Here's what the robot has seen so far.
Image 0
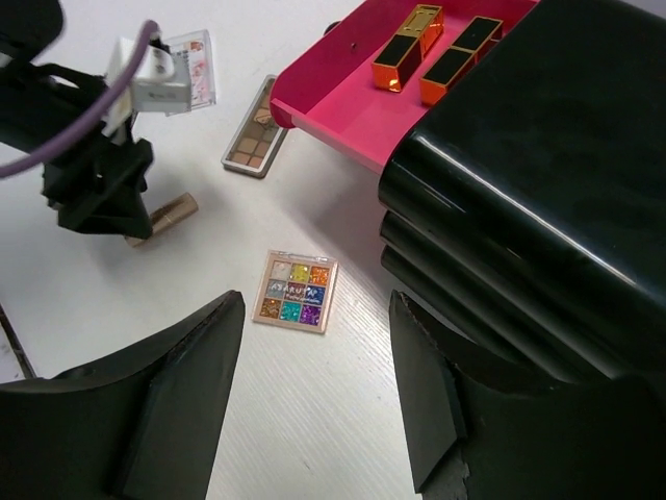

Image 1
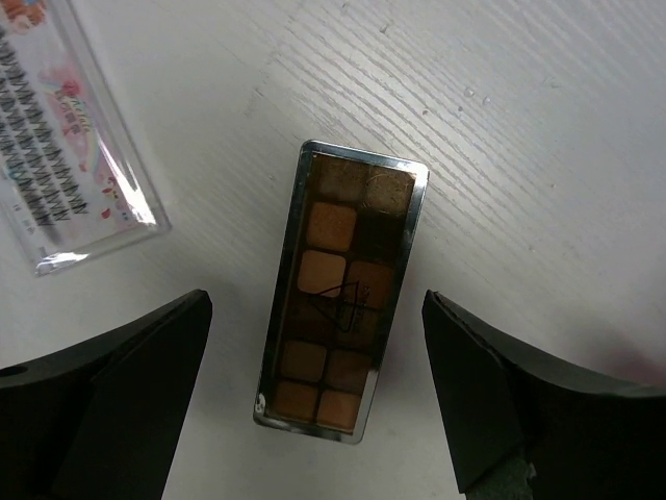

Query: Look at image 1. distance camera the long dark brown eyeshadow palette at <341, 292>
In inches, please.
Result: Looks like 7.0 inches.
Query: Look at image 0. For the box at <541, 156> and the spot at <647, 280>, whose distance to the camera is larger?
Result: The box at <541, 156> is more distant.
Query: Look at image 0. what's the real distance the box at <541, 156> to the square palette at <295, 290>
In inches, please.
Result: 9.6 inches or so.
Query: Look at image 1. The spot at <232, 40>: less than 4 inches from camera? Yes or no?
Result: No.
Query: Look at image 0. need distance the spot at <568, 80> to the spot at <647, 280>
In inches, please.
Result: Close to 4.6 inches.
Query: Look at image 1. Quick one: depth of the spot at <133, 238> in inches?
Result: About 7.1 inches.
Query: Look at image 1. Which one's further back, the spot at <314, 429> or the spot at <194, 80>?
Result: The spot at <314, 429> is the farther one.
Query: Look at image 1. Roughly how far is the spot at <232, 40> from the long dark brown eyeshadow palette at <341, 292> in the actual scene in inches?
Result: The distance is about 4.4 inches.
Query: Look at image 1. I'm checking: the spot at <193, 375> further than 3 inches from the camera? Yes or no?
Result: Yes.
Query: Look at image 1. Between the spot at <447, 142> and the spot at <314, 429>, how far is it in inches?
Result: It comes to 5.6 inches.
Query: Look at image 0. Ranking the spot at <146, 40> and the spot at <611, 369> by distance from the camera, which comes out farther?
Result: The spot at <146, 40> lies farther out.
